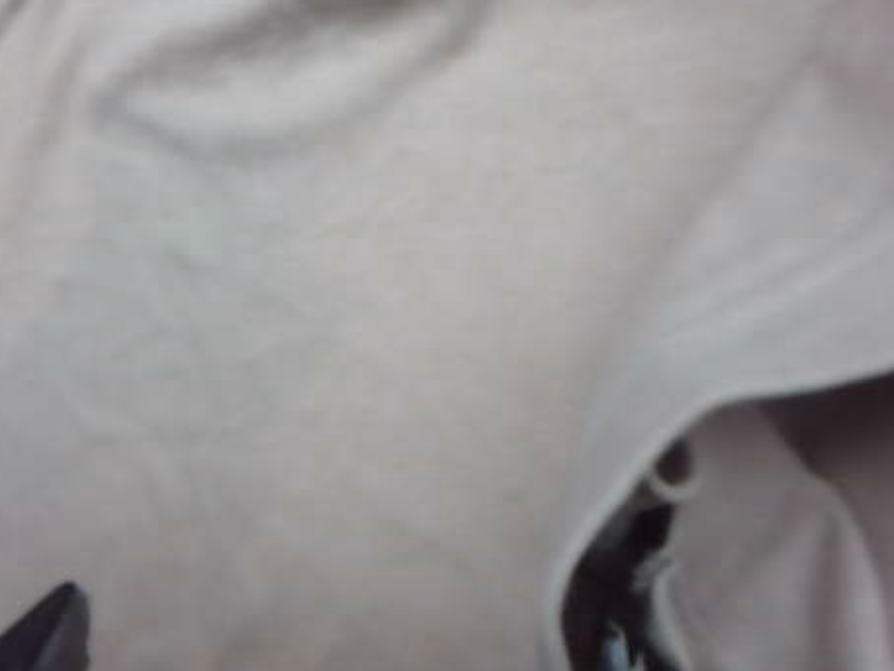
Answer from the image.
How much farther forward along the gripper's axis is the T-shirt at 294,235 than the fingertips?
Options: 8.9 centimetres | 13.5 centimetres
13.5 centimetres

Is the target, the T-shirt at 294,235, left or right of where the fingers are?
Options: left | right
left

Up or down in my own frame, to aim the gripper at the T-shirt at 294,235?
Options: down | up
down

